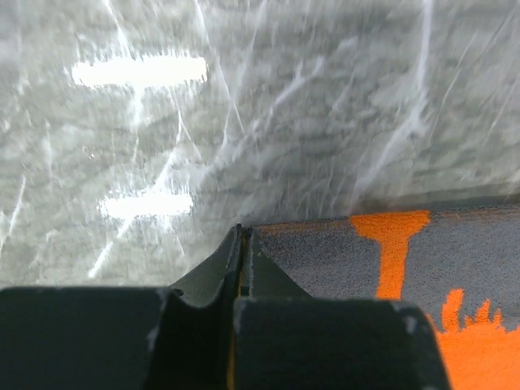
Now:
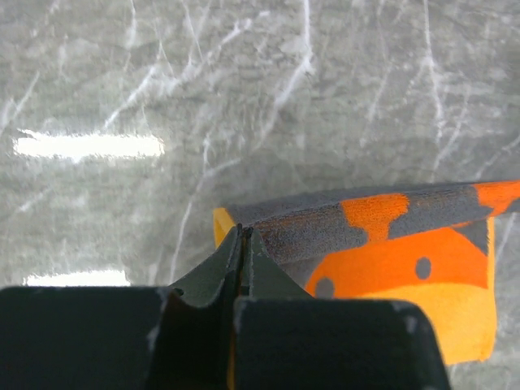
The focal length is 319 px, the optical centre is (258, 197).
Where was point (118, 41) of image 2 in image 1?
[118, 122]
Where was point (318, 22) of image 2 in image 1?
[444, 44]
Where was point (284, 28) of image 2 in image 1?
[382, 64]
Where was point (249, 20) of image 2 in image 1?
[320, 59]
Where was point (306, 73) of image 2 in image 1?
[411, 135]
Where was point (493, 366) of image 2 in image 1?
out of view
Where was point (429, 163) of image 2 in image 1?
out of view
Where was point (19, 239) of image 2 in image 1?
hidden
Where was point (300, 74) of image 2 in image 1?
[400, 138]
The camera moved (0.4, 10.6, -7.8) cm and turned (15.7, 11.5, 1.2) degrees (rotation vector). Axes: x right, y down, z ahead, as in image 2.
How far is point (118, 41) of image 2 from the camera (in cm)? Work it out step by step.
In image 1: (118, 122)
Lens distortion: small
Corrected for the turn = (118, 122) rotated by (-15.7, -11.5, -1.2) degrees = (37, 211)
Shift in y = 211 - 41 = 170 px
Pixels from centre = 211 - 197 = 14 px
Depth = (focal length · move down - pixels from centre · move ahead) / shift = (319 · 10.6 - 14 · (-7.8)) / 170 = (3381.4 - (-109.2)) / 170 = 3490.6 / 170 = 20.5 cm
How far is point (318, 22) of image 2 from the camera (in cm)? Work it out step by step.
In image 1: (444, 44)
Lens distortion: small
Corrected for the turn = (444, 44) rotated by (-15.7, -11.5, -1.2) degrees = (353, 147)
Shift in y = 147 - 22 = 125 px
Pixels from centre = 147 - 197 = -50 px
Depth = (focal length · move down - pixels from centre · move ahead) / shift = (319 · 10.6 - (-50) · (-7.8)) / 125 = (3381.4 - 390) / 125 = 2991.4 / 125 = 23.9 cm
